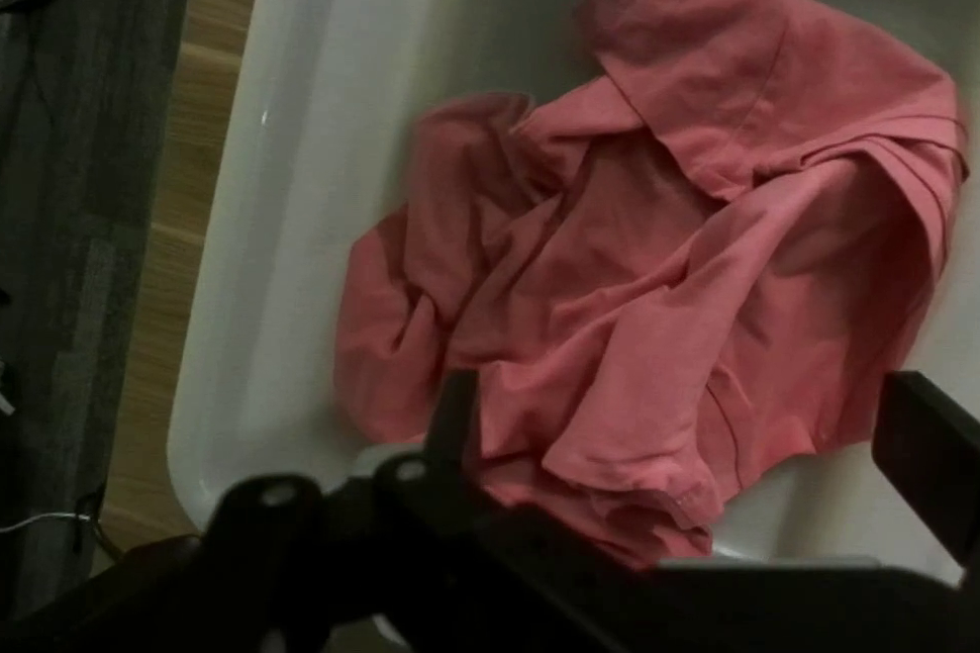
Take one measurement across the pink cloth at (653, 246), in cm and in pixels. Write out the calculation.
Actual size ≈ 21.1 cm
Edge pixels: (415, 133), (899, 364)
Size in pixels = √((899 − 415)² + (364 − 133)²) = 536 px
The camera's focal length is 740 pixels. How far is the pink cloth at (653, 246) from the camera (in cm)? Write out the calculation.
Distance = focal length × actual size / size in pixels = 740 × 21.1 / 536 = 29.1 cm
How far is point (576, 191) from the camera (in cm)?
30.3
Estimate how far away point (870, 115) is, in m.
0.274
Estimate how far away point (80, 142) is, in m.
1.550
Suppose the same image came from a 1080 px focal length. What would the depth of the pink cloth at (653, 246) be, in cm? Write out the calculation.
Distance = focal length × actual size / size in pixels = 1080 × 21.1 / 536 = 42.5 cm
